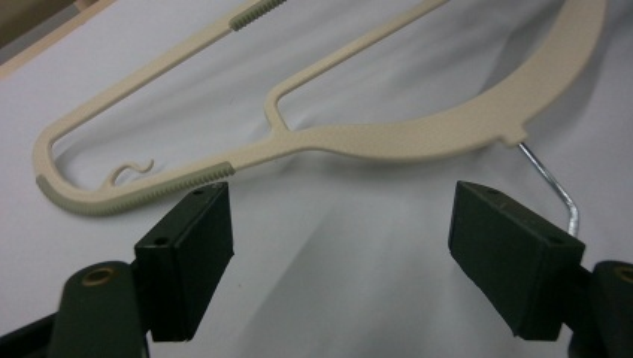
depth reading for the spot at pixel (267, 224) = 13.7 cm
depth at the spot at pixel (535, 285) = 6.5 cm
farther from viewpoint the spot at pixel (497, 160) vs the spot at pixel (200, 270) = the spot at pixel (497, 160)
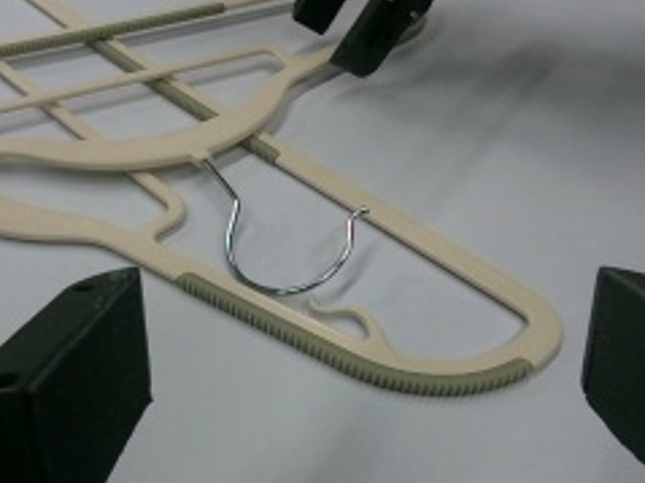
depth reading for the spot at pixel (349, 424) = 17.4 cm
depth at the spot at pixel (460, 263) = 22.5 cm
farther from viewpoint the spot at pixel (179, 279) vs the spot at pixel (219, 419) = the spot at pixel (179, 279)
